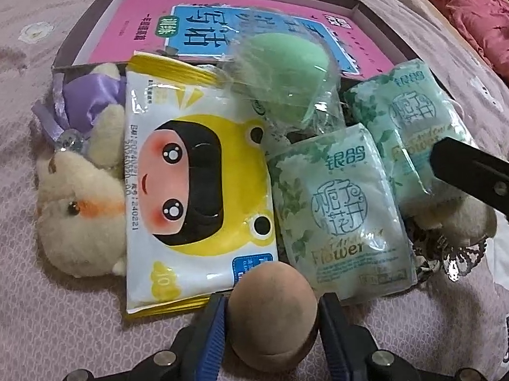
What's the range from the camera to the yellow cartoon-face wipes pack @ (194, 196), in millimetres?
118 mm, roughly.

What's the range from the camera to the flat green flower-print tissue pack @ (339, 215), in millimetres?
122 mm, roughly.

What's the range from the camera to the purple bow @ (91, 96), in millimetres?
103 mm, roughly.

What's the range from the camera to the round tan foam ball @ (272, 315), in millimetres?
95 mm, roughly.

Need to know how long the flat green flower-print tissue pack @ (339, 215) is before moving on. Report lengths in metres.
Estimated 0.075 m.

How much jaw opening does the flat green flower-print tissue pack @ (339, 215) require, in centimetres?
Approximately 5.2 cm.

